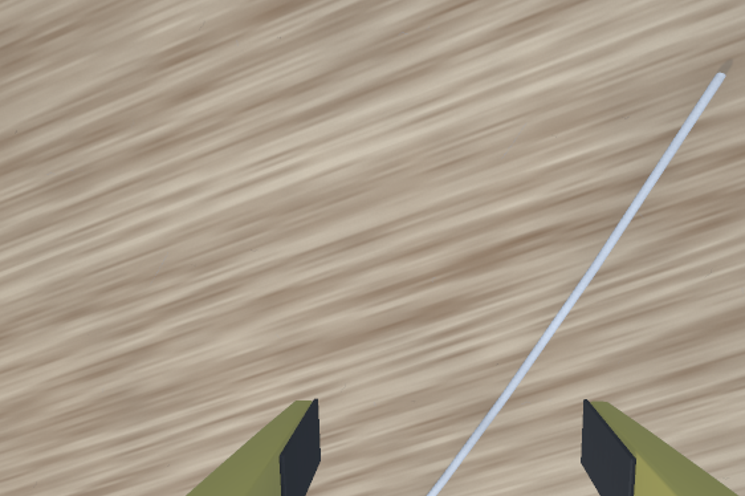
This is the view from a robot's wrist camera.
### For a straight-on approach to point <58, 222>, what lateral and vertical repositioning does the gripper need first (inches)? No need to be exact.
left 7in, up 2in

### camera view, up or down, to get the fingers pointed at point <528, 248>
up

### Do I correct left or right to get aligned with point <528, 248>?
right

